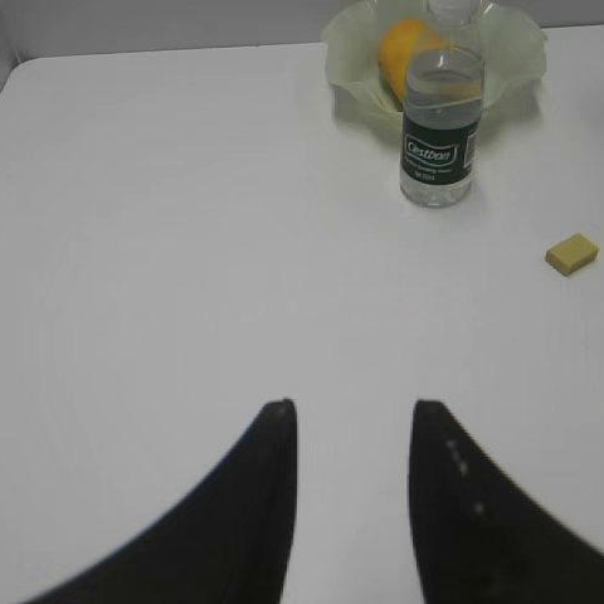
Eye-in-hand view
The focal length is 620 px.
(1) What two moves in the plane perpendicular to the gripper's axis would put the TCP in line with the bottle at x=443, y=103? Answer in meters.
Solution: Shift 0.069 meters to the right and 0.031 meters up.
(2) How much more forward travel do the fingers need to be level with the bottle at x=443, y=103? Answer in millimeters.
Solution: Roughly 352 millimeters ahead of the tips.
